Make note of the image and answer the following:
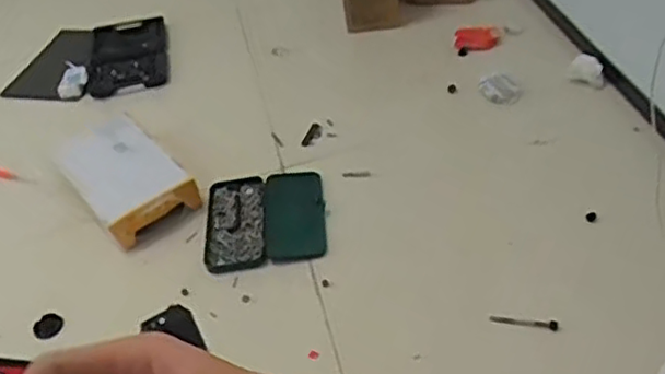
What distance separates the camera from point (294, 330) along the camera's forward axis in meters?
1.282

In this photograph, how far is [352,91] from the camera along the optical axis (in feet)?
6.020

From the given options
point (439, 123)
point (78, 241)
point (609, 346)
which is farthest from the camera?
point (439, 123)

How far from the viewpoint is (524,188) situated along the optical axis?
147.6cm

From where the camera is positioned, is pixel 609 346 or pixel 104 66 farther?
pixel 104 66

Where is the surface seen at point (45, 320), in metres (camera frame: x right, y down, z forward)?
(-0.542, 0.254, 1.380)

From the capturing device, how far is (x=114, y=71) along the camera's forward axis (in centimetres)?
193.7

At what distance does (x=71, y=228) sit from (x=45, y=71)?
25.03 inches

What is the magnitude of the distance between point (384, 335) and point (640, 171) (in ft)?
2.128

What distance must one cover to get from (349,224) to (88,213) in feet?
1.817

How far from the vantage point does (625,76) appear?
5.082ft

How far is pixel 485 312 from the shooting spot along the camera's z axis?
1.248 meters

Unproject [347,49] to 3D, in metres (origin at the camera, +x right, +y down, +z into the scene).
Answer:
(0.039, -0.348, 1.837)

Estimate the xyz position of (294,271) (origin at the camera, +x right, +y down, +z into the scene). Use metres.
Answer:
(-0.071, 0.162, 1.378)

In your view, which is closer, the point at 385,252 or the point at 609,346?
the point at 609,346

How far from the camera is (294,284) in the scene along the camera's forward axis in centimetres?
135.6

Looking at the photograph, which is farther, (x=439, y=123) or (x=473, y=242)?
(x=439, y=123)

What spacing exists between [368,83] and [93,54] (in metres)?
0.756

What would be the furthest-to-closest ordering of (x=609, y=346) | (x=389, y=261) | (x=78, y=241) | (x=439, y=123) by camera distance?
1. (x=439, y=123)
2. (x=78, y=241)
3. (x=389, y=261)
4. (x=609, y=346)

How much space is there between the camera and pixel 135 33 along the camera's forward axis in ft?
6.706

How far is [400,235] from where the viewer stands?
1411 millimetres

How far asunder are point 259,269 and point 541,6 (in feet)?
3.382

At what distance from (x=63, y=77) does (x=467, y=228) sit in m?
1.151
